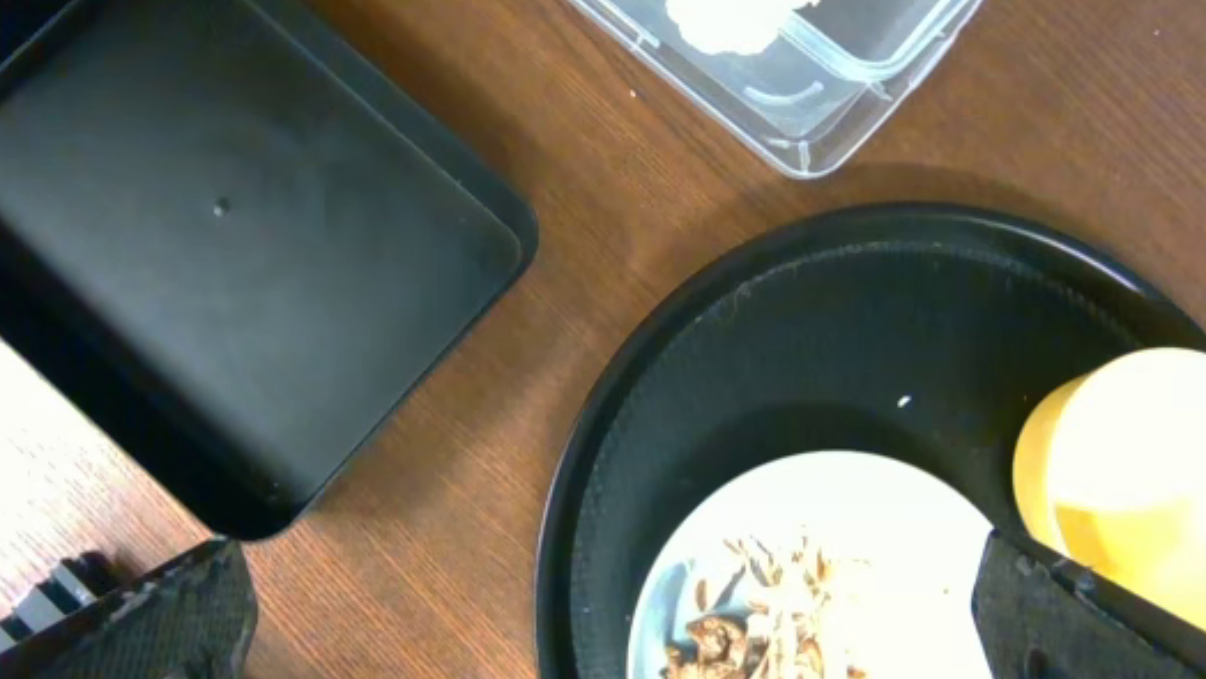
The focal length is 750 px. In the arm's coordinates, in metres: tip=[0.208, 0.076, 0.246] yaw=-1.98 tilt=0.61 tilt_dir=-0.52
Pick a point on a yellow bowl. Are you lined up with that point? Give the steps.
Yellow bowl: at (1163, 472)
Spot straight below the gripper: (578, 465)
Error right in the image ≈ 0.277 m
Error up in the image ≈ -0.004 m
Image right, in the arm's axes = (cos(yaw), sin(yaw)) = (cos(-1.98), sin(-1.98)) = (-0.398, -0.917)
Image up, in the arm's axes = (-sin(yaw), cos(yaw)) = (0.917, -0.398)
Move = error right · image right + error up · image up = 0.277 · (-0.398, -0.917) + (-0.004) · (0.917, -0.398) = (-0.114, -0.252) m
Goal = tip + move = (0.208, 0.076) + (-0.114, -0.252) = (0.094, -0.176) m
Length of the move = √((-0.114)² + (-0.252)²) = 0.277 m
Lined up (within 0.02 m)? 0.277 ≥ 0.02, so no
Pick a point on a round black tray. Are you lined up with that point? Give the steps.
Round black tray: at (882, 330)
Spot straight below the gripper: (578, 465)
Error right in the image ≈ 0.148 m
Error up in the image ≈ 0.064 m
Image right, in the arm's axes = (cos(yaw), sin(yaw)) = (cos(-1.98), sin(-1.98)) = (-0.398, -0.917)
Image up, in the arm's axes = (-sin(yaw), cos(yaw)) = (0.917, -0.398)
Move = error right · image right + error up · image up = 0.148 · (-0.398, -0.917) + 0.064 · (0.917, -0.398) = (0.000, -0.161) m
Goal = tip + move = (0.208, 0.076) + (0.000, -0.161) = (0.208, -0.085) m
Length of the move = √(0.000² + (-0.161)²) = 0.161 m
Lined up (within 0.02 m)? 0.161 ≥ 0.02, so no
